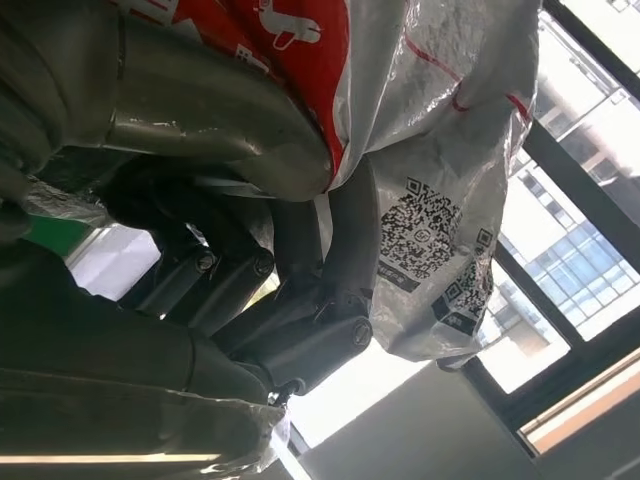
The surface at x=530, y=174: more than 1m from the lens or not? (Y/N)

Y

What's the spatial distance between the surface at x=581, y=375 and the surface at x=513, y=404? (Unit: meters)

0.41

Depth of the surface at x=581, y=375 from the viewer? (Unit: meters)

2.37

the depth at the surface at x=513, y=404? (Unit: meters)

2.43

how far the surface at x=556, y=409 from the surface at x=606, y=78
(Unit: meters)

1.98

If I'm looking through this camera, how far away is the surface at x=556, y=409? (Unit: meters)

2.39

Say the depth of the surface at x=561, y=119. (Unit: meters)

2.58

